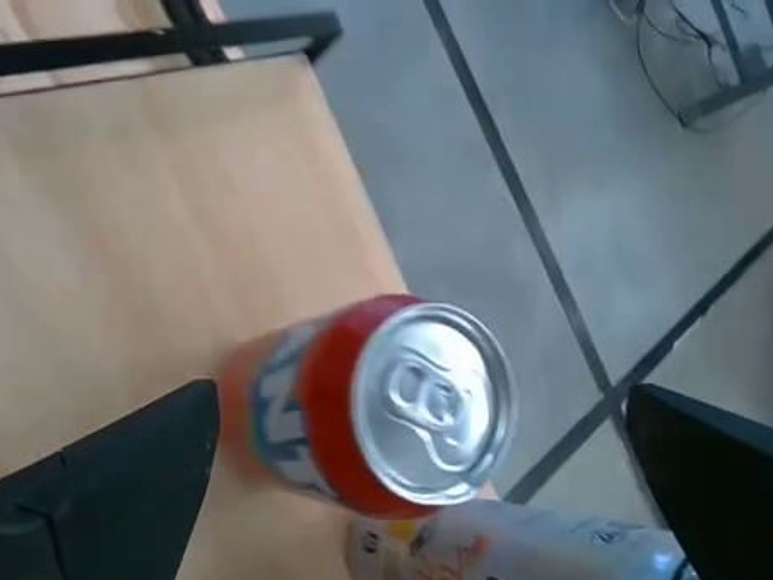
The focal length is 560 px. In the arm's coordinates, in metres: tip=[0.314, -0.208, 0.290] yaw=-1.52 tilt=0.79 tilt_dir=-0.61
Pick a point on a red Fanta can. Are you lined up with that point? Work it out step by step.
Red Fanta can: at (401, 411)
Spot straight below the gripper: (359, 410)
Error right in the picture ≈ 0.012 m
Error up in the picture ≈ -0.001 m
Picture right, in the arm's axes = (cos(yaw), sin(yaw)) = (cos(-1.52), sin(-1.52)) = (0.051, -0.999)
Picture up, in the arm's axes = (-sin(yaw), cos(yaw)) = (0.999, 0.051)
Move = error right × picture right + error up × picture up = 0.012 × (0.051, -0.999) + (-0.001) × (0.999, 0.051) = (0.000, -0.012) m
Goal = tip + move = (0.314, -0.208) + (0.000, -0.012) = (0.314, -0.220) m
Distance to move = √(0.000² + (-0.012)²) = 0.012 m
Lined up (within 0.02 m)? 0.012 < 0.02, so yes
